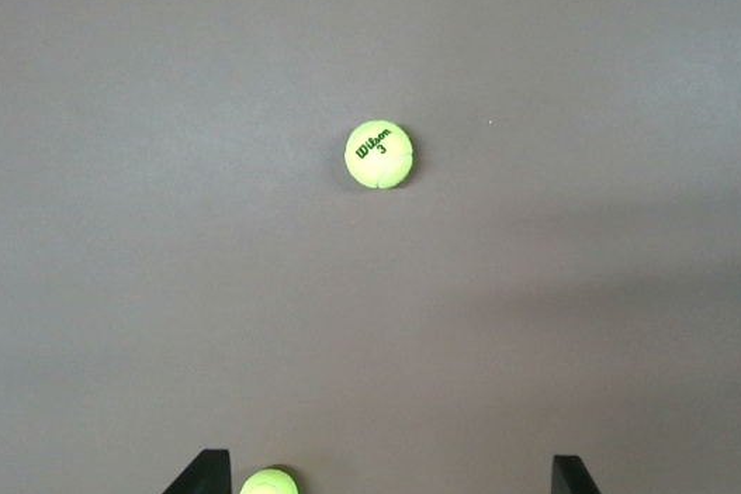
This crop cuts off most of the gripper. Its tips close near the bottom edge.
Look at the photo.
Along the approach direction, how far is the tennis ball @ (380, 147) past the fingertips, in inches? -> 15.1 inches.
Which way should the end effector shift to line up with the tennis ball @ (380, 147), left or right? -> Left.
